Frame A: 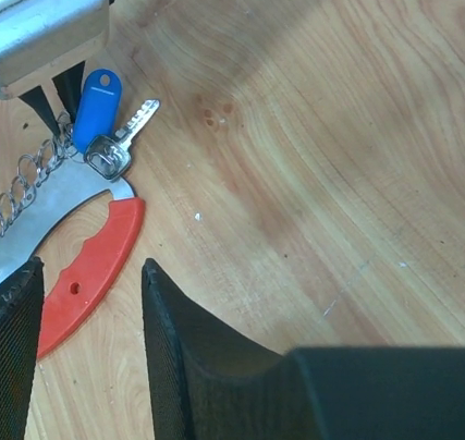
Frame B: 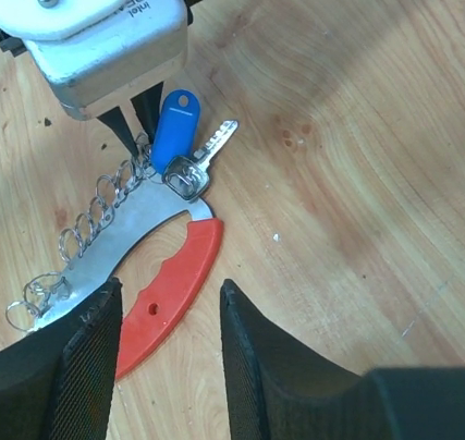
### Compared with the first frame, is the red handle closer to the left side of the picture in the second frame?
no

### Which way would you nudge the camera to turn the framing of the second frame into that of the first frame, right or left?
right

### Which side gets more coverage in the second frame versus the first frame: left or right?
left

